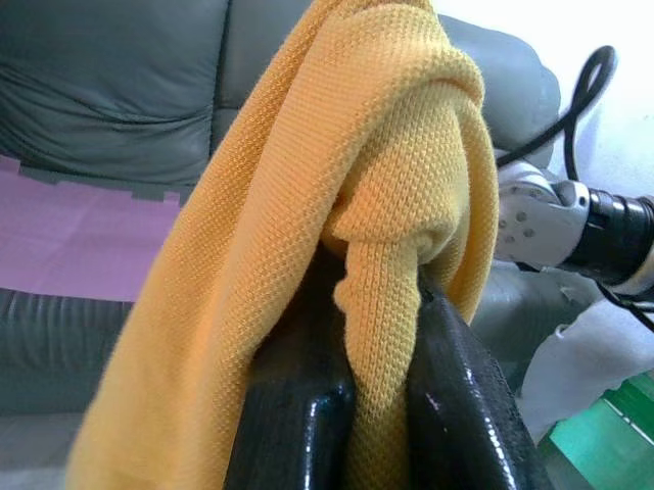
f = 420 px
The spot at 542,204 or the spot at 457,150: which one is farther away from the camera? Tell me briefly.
Looks like the spot at 542,204.

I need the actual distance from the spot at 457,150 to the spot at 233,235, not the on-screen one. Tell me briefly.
Roughly 0.047 meters.

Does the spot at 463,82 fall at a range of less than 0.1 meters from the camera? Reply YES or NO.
YES

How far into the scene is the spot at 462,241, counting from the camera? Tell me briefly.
About 0.092 meters from the camera.

